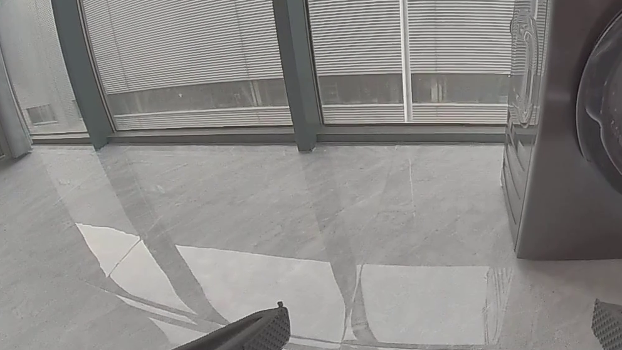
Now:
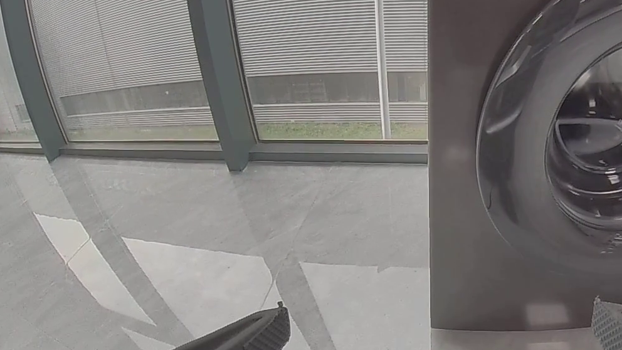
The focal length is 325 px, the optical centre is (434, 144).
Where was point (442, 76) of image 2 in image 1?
[557, 51]
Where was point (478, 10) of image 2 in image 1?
[582, 10]
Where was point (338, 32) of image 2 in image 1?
[406, 26]
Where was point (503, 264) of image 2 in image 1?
[581, 193]
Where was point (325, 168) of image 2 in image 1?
[389, 146]
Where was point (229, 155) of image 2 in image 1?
[299, 136]
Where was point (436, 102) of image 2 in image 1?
[551, 68]
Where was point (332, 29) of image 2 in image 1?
[401, 23]
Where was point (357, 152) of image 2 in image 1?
[418, 133]
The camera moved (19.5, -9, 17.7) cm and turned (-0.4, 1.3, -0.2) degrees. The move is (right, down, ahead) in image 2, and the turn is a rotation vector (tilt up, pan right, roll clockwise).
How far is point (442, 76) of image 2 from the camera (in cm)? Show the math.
In image 1: (557, 51)
Lens distortion: too large to triangulate
Depth ~ 36.5 cm
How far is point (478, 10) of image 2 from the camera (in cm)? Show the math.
In image 1: (582, 10)
Lens distortion: too large to triangulate
Depth ~ 32.8 cm
